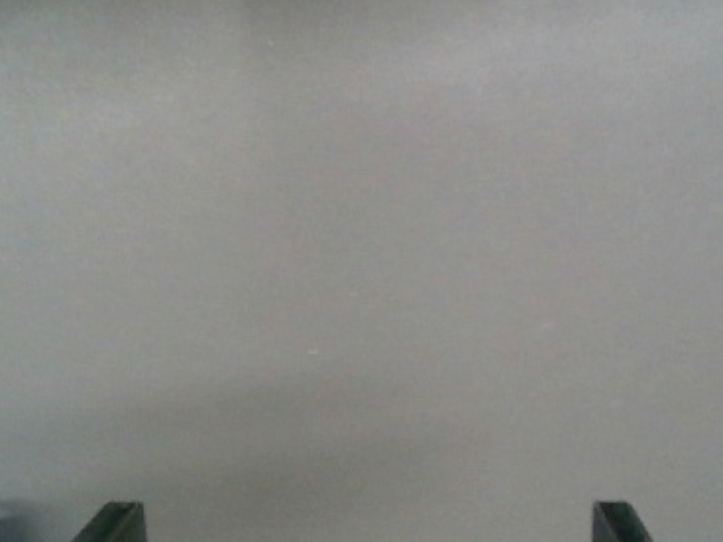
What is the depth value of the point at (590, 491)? 627 mm
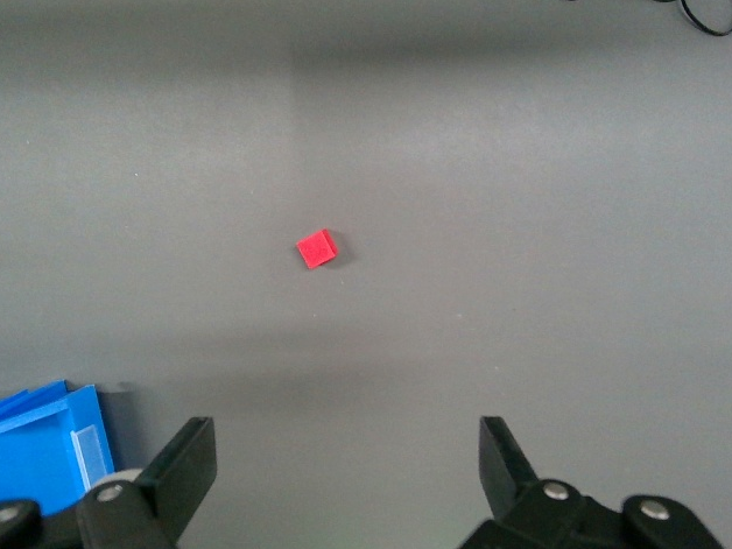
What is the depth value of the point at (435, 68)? 540 mm
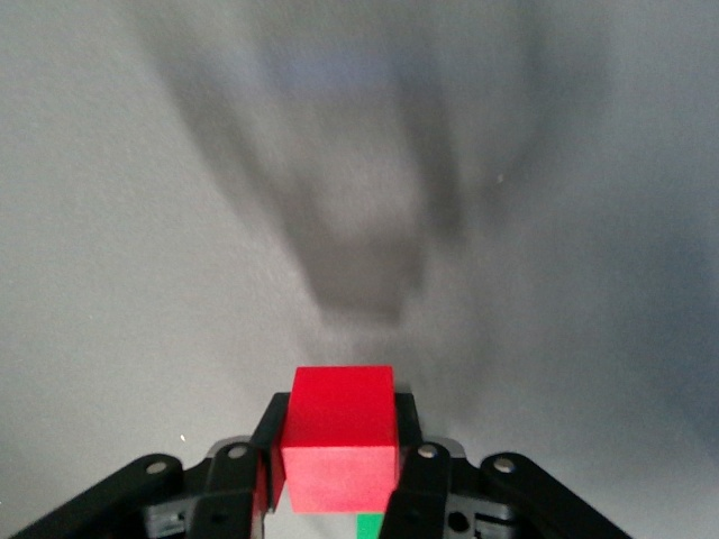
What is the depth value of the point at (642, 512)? 273 mm
